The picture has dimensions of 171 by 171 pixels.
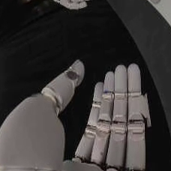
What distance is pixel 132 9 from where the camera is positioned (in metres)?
0.36

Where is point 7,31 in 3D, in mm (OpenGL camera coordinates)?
(-1265, 786, -1345)

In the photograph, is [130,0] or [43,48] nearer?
[130,0]

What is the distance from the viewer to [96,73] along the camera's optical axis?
0.80 metres

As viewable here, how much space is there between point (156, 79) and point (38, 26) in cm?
145.9

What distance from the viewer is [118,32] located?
3.261 ft

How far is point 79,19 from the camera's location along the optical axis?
1171 millimetres

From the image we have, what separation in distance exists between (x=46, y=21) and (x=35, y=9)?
272 mm

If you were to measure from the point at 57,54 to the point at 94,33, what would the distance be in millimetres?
415

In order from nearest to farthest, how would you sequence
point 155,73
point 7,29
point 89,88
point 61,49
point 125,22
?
1. point 155,73
2. point 125,22
3. point 89,88
4. point 61,49
5. point 7,29

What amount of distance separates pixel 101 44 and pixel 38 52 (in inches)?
26.07

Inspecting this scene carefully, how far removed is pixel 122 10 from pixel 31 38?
3.829 feet

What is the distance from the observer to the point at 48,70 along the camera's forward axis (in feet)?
2.88

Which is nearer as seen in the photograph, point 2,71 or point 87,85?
point 87,85

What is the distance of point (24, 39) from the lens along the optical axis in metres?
1.20

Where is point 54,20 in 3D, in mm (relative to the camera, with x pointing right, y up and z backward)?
(-394, 716, -1262)

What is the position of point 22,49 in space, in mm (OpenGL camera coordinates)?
(-760, 381, -1104)

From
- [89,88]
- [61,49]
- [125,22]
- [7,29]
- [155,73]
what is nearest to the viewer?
[155,73]

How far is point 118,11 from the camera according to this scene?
18.98 inches

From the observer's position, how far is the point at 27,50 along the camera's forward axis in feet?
3.53

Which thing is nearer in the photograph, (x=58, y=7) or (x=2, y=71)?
(x=2, y=71)

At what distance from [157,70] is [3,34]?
2022 millimetres

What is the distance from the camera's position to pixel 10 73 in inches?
37.88
